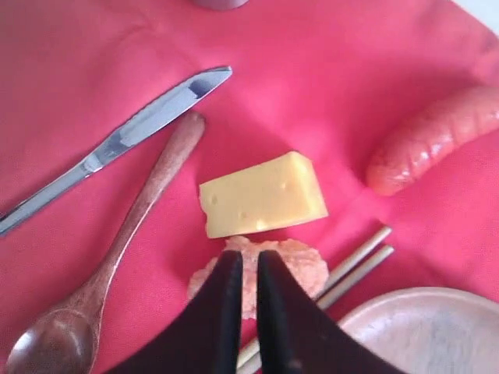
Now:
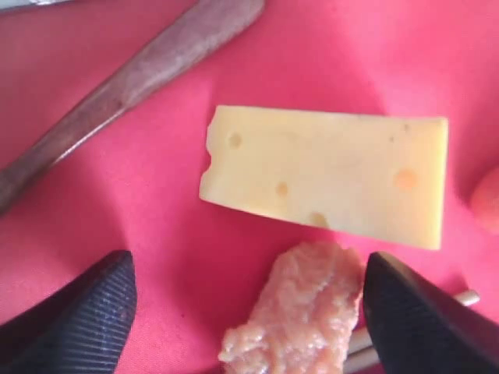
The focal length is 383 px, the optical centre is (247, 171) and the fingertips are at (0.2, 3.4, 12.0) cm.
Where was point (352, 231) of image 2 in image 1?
[283, 223]
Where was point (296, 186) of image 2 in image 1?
[249, 211]
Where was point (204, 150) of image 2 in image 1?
[201, 211]
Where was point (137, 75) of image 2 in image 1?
[151, 186]
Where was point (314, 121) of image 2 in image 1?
[245, 174]
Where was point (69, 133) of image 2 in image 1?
[128, 228]
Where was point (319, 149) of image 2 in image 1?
[252, 188]
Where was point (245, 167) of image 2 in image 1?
[223, 212]
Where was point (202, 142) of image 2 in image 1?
[199, 207]
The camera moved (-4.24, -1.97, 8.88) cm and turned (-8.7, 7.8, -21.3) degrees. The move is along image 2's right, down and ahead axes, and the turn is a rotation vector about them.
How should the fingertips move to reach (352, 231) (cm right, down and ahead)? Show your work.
Match in image 1: (283, 223)
Lens distortion: small
Without the rotation = (283, 223) rotated by (8.7, -7.8, 21.3) degrees = (221, 166)
Parallax in x = 221 - 352 = -131 px
Pixels from centre = 221 - 247 = -26 px
Depth = (focal length × move right - pixels from centre × move ahead) / parallax = (383 × (-4.24) - (-26) × 8.88) / (-131) = (-1623.92 - (-230.88)) / (-131) = -1393.04 / (-131) = 10.6 cm
Right of the camera = (x - centre x) × depth / focal length = (352 - 247) × 10.6 / 383 = 2.9 cm
Down from the camera = (y - centre y) × depth / focal length = (231 - 171) × 10.6 / 383 = 1.7 cm
From the fingertips = (right, down, depth) - fingertips = (2.9, 1.7, 10.6) - (0.2, 3.4, 12.0) = (2.7, -1.7, -1.4) cm
Is that point where the fingertips would close? no
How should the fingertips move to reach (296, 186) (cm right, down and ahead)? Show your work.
Match in image 1: (249, 211)
Lens distortion: small
Without the rotation = (249, 211) rotated by (8.7, -7.8, 21.3) degrees = (194, 142)
Parallax in x = 194 - 296 = -102 px
Pixels from centre = 194 - 247 = -53 px
Depth = (focal length × move right - pixels from centre × move ahead) / parallax = (383 × (-4.24) - (-53) × 8.88) / (-102) = (-1623.92 - (-470.64)) / (-102) = -1153.28 / (-102) = 11.3 cm
Right of the camera = (x - centre x) × depth / focal length = (296 - 247) × 11.3 / 383 = 1.4 cm
Down from the camera = (y - centre y) × depth / focal length = (186 - 171) × 11.3 / 383 = 0.4 cm
From the fingertips = (right, down, depth) - fingertips = (1.4, 0.4, 11.3) - (0.2, 3.4, 12.0) = (1.2, -3.0, -0.7) cm
Is that point where the fingertips would close? no
